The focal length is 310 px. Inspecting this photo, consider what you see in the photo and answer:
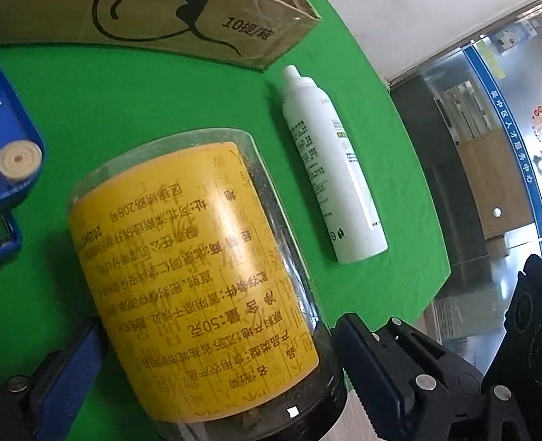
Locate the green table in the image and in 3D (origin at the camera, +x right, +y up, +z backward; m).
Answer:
(146, 95), at (-0.082, 0.086, -0.185)

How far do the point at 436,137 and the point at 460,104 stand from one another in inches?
15.21

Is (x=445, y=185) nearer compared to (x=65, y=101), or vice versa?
(x=65, y=101)

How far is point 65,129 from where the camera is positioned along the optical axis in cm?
14.0

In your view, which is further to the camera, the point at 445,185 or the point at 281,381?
the point at 445,185

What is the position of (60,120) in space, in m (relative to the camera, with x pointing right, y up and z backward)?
(-0.118, 0.060, -0.139)

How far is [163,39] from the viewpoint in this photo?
19.6cm

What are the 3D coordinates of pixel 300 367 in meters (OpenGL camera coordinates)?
(0.011, -0.047, -0.092)

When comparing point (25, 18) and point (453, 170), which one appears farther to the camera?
point (453, 170)

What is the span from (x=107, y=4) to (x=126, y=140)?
3.92 inches

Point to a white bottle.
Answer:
[331,165]

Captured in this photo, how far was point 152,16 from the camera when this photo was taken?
0.563ft

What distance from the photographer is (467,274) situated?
88.57 inches

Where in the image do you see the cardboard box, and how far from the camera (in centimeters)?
(171, 10), 17.3 centimeters

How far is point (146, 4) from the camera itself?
0.520 ft

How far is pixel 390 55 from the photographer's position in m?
2.023

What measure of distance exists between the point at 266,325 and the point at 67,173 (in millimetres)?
130

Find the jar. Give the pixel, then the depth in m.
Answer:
[201,286], 0.085 m

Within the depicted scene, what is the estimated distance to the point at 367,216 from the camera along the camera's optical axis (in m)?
0.256

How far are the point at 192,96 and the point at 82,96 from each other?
0.085 m

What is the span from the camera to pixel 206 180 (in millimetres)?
92
